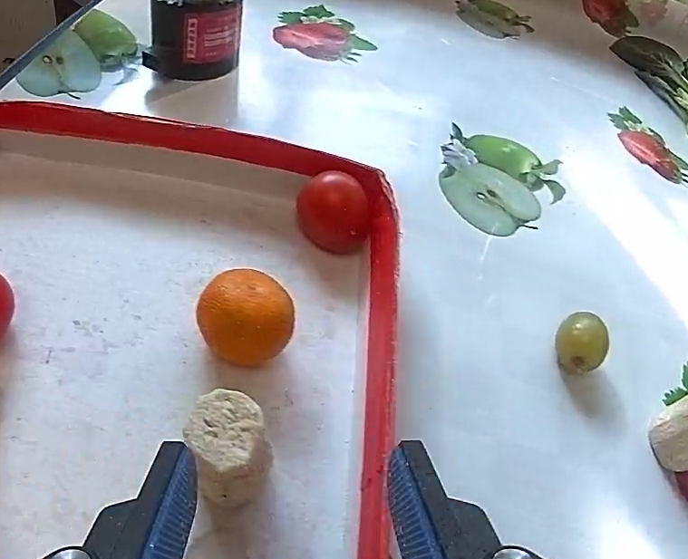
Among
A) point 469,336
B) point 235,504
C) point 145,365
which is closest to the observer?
point 235,504

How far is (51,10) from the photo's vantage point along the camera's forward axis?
1.405m

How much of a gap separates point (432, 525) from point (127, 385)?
13.7cm

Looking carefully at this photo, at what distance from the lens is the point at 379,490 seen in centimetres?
16.3

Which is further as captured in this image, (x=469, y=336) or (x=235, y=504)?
(x=469, y=336)

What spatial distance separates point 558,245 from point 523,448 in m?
0.126

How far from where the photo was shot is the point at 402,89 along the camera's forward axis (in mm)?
358

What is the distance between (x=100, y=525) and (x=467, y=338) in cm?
18.5

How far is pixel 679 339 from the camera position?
0.880 feet

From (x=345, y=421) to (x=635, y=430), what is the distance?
0.138 m

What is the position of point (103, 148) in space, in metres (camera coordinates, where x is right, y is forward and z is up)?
(-0.113, 0.244, 0.064)

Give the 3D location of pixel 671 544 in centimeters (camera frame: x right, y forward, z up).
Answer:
(14.7, 19.4, -11.1)

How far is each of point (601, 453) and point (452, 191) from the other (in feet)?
0.514

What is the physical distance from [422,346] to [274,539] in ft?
0.337

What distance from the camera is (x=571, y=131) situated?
0.372 metres

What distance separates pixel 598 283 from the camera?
0.917ft

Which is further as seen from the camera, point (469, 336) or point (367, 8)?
point (367, 8)

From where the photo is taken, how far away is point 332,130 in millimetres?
315

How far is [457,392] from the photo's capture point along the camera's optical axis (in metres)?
0.222

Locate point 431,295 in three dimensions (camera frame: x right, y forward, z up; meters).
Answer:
(0.039, 0.251, -0.007)

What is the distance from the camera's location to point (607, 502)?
20.2cm

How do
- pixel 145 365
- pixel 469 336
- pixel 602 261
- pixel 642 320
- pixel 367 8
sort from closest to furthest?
pixel 145 365, pixel 469 336, pixel 642 320, pixel 602 261, pixel 367 8

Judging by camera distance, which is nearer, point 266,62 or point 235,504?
point 235,504
